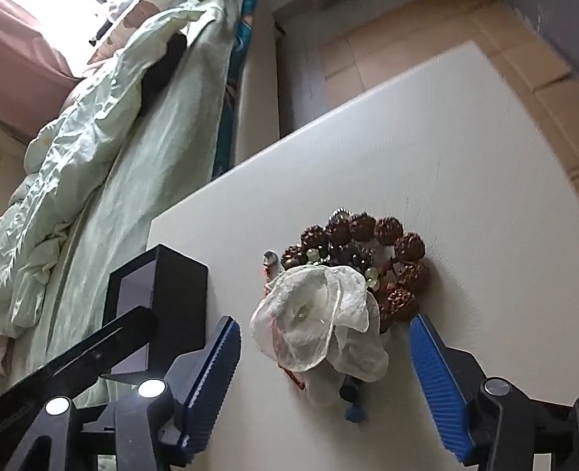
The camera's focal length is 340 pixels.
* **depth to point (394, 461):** 6.2 in
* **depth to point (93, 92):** 43.3 in
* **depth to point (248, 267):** 11.7 in
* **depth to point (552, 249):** 5.8 in
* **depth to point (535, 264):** 5.9 in
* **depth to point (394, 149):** 9.7 in
